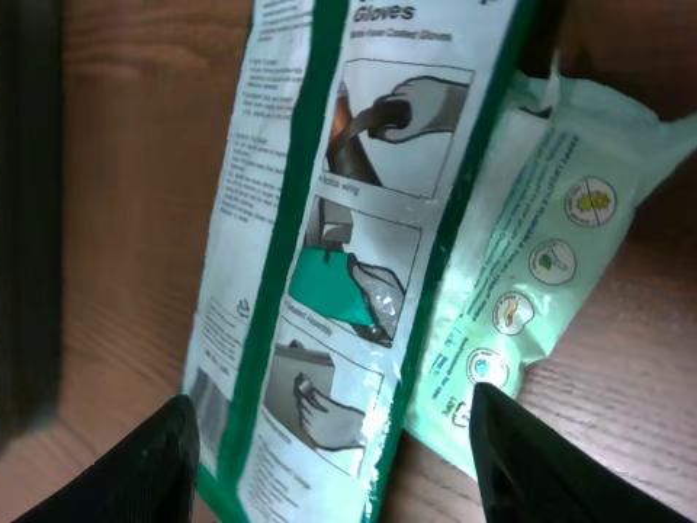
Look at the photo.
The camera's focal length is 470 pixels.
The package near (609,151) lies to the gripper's right.
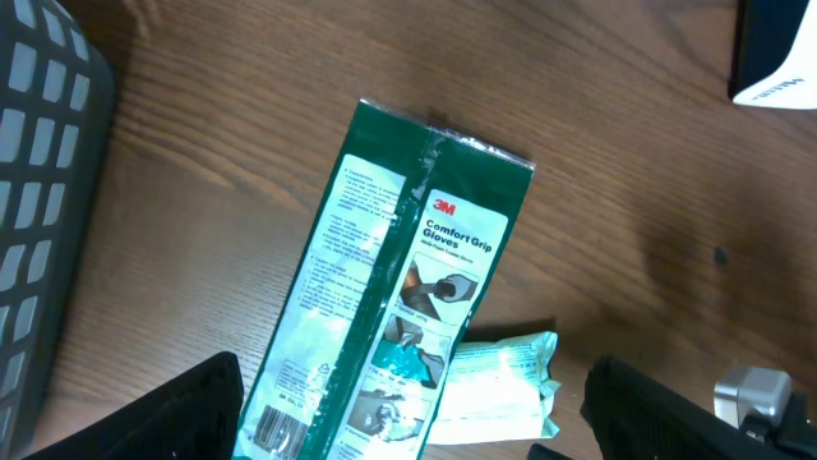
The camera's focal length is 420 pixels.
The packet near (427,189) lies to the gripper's right.
